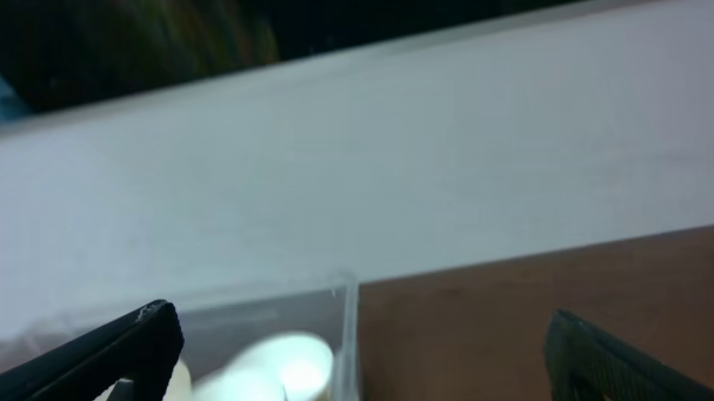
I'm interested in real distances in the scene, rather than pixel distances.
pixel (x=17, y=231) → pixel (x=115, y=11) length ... 0.42 metres.
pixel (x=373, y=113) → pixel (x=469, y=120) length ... 0.14 metres.
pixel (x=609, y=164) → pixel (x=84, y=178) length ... 0.83 metres.
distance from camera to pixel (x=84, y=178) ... 0.62 metres.
